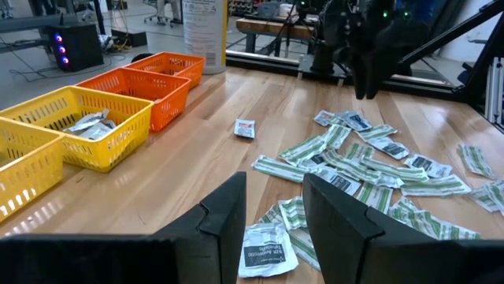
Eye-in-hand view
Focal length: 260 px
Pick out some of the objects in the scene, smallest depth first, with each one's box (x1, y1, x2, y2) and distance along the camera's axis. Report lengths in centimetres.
white packet: [239, 222, 298, 278]; 23.8 cm
yellow plastic basket: [0, 118, 63, 222]; 24.8 cm
green striped packet: [278, 196, 307, 230]; 28.0 cm
green striped packet: [357, 183, 393, 214]; 30.8 cm
green striped packet: [401, 174, 471, 196]; 33.8 cm
green striped packet: [322, 150, 381, 185]; 35.1 cm
green striped packet: [360, 158, 429, 182]; 35.4 cm
green striped packet: [251, 155, 319, 183]; 35.5 cm
white packet: [404, 153, 452, 178]; 36.9 cm
green striped packet: [279, 136, 326, 166]; 37.3 cm
yellow plastic basket: [0, 86, 154, 172]; 37.6 cm
green striped packet: [345, 142, 375, 162]; 39.4 cm
orange plastic basket: [77, 68, 191, 132]; 39.6 cm
white packet: [368, 137, 410, 160]; 40.7 cm
green striped packet: [458, 144, 495, 179]; 41.0 cm
green striped packet: [322, 125, 351, 150]; 42.4 cm
white packet: [234, 119, 255, 139]; 43.2 cm
green striped packet: [357, 125, 398, 141]; 46.0 cm
white cylindrical container: [183, 0, 228, 74]; 59.3 cm
orange plastic basket: [124, 52, 205, 89]; 60.0 cm

